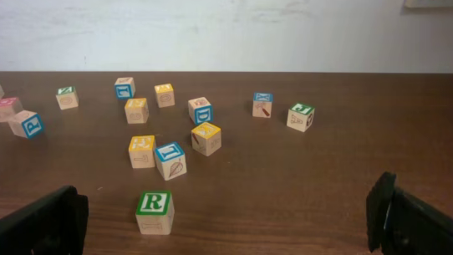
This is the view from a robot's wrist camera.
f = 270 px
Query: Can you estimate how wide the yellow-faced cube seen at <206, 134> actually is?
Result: Somewhere near 4 centimetres.
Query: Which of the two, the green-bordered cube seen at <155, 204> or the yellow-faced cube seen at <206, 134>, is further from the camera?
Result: It would be the yellow-faced cube.
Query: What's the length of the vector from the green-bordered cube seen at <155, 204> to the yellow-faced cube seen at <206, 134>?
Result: Around 13 centimetres, point to point.
